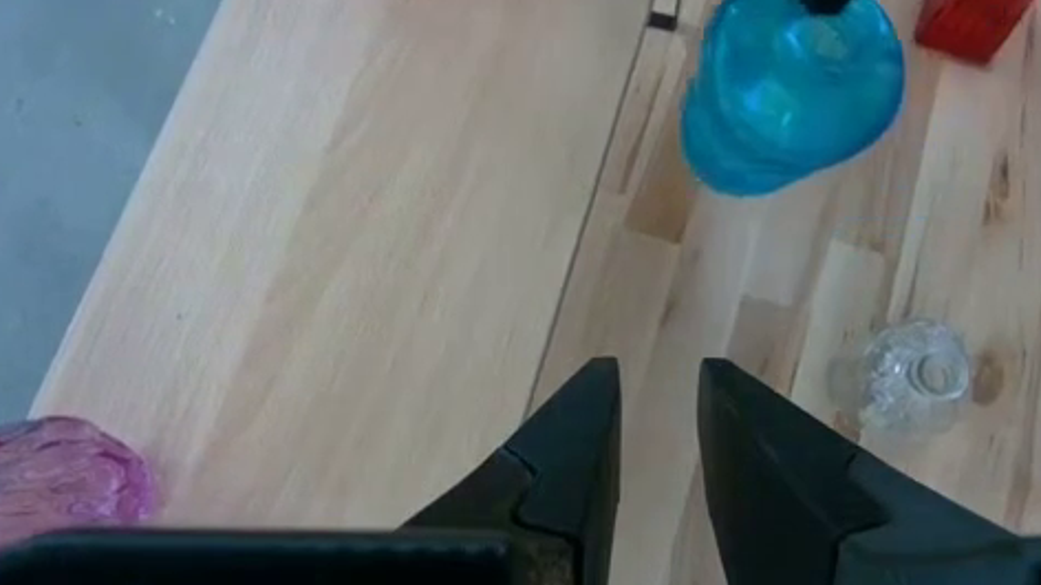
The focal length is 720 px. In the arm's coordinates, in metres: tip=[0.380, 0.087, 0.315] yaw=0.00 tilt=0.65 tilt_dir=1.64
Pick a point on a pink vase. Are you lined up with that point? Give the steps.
Pink vase: at (3, 504)
Spot straight below the gripper: (653, 462)
Offset right in the picture ≈ -0.207 m
Offset up in the picture ≈ -0.020 m
Picture right, in the arm's axes = (cos(yaw), sin(yaw)) = (cos(0.00), sin(0.00)) = (1.000, 0.000)
Picture up, in the arm's axes = (-sin(yaw), cos(yaw)) = (0.000, 1.000)
Move = offset right * picture right + offset up * picture up = -0.207 * (1.000, 0.000) + (-0.020) * (0.000, 1.000) = (-0.207, -0.020) m
Target = tip + move = (0.380, 0.087) + (-0.207, -0.020) = (0.173, 0.067) m
Distance to move = sqrt((-0.207)^2 + (-0.020)^2) = 0.208 m
Lined up (within 0.02 m)? 0.208 >= 0.02, so no
